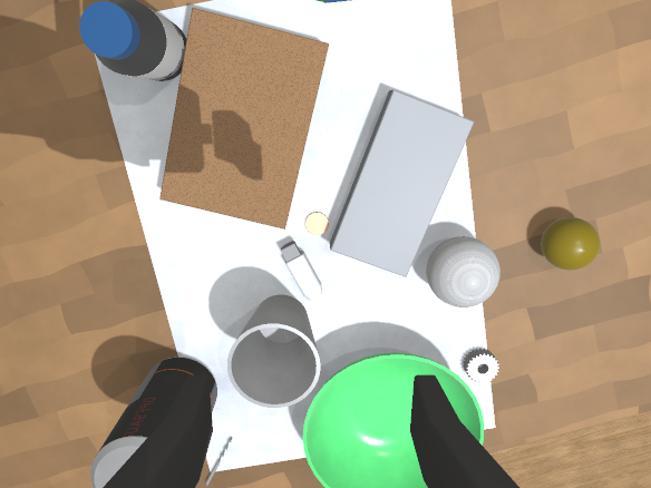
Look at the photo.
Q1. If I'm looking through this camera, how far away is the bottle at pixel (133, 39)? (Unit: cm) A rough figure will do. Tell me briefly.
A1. About 29 centimetres from the camera.

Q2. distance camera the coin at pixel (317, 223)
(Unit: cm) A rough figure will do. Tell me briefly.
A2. Roughly 42 centimetres from the viewpoint.

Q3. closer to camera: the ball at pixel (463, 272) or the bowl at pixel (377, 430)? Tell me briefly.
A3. The nearer one is the ball.

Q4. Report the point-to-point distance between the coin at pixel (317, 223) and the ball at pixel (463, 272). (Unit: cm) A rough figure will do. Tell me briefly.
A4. roughly 12 centimetres

